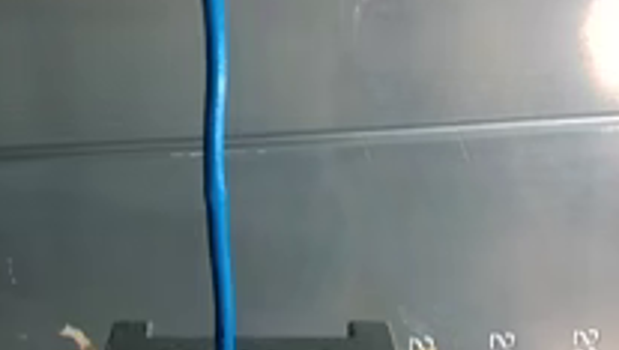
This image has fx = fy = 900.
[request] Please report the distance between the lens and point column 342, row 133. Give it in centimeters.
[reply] Approximately 21.5 cm.
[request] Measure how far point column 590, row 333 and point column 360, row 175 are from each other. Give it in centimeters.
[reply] Approximately 7.0 cm.
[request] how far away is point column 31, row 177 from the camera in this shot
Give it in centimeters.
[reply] Approximately 21.2 cm.
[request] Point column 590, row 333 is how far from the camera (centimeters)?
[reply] Approximately 22.6 cm.
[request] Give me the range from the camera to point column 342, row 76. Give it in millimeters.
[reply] Approximately 212 mm.
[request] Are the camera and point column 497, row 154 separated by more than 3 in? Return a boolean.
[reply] True
